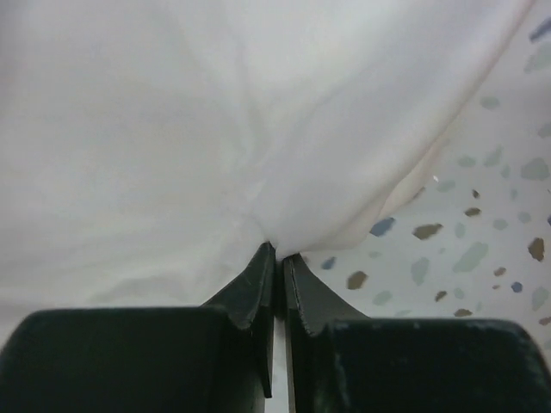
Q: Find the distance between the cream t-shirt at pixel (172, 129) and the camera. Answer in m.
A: About 0.191 meters.
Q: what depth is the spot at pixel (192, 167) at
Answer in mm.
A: About 199 millimeters.
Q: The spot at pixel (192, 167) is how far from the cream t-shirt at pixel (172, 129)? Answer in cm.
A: About 2.4 centimeters.
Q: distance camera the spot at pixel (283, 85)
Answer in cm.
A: About 18.6 centimeters.
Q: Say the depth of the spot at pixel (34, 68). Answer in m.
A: About 0.177 meters.
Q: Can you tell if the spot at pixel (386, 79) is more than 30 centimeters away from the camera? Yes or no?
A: No.
